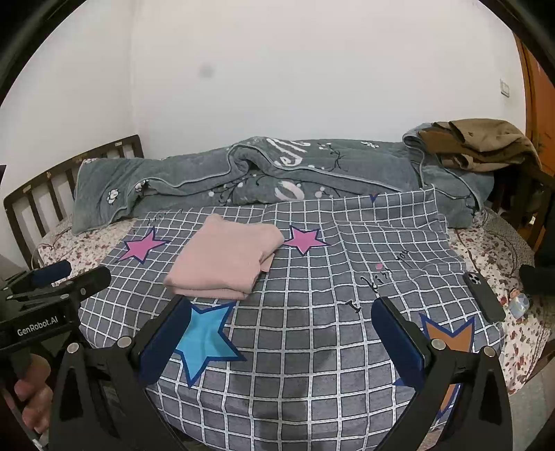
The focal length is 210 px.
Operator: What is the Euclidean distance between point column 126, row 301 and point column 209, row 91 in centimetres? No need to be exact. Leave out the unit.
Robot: 103
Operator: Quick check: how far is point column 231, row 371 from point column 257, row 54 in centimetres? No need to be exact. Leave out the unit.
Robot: 118
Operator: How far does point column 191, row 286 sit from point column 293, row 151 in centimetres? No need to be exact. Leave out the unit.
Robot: 60
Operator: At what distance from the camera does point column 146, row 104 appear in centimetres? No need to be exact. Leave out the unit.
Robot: 92
